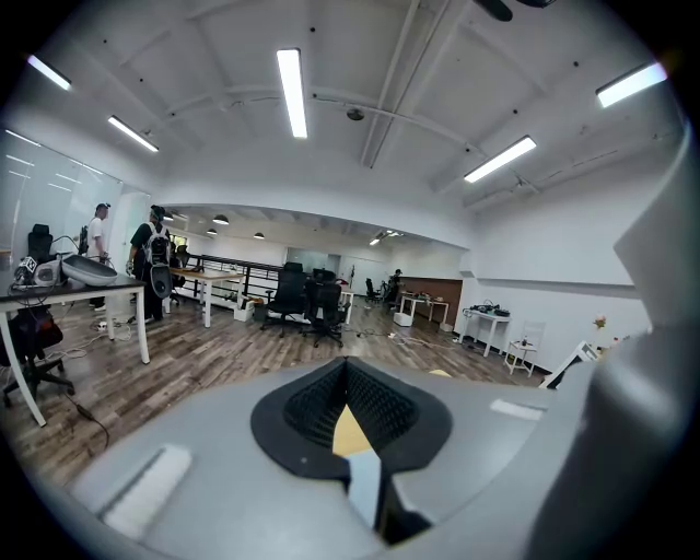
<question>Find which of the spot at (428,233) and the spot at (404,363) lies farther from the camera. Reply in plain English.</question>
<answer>the spot at (428,233)</answer>
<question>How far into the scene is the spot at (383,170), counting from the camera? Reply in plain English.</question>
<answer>3.16 meters, roughly.</answer>
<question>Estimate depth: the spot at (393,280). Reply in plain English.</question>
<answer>Roughly 5.54 meters.</answer>
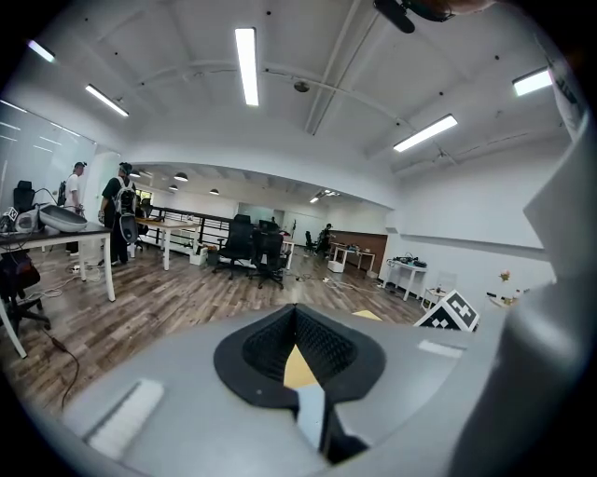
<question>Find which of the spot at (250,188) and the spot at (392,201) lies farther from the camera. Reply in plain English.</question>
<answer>the spot at (250,188)</answer>
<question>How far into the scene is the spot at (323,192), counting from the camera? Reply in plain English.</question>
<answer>5.29 meters, roughly.</answer>
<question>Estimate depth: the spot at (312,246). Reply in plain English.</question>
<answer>Roughly 5.64 meters.</answer>
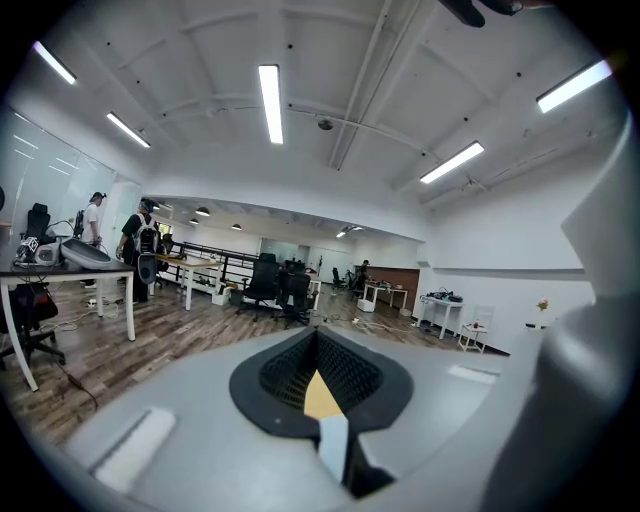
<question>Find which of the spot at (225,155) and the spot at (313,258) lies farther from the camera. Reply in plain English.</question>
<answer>the spot at (313,258)</answer>
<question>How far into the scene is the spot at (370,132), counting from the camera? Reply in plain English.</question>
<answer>2.23 meters, roughly.</answer>
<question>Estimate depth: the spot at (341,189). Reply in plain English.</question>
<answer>Roughly 3.35 meters.</answer>
